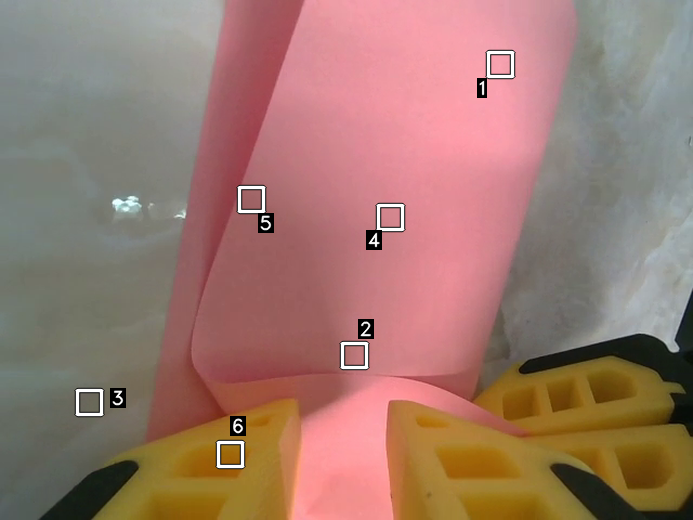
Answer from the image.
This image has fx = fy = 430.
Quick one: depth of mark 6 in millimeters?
71 mm

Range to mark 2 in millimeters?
104 mm

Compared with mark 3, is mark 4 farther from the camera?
yes

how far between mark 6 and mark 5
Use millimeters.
45 mm

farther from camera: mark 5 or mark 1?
mark 1

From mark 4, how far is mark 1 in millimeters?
57 mm

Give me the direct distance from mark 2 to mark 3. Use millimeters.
57 mm

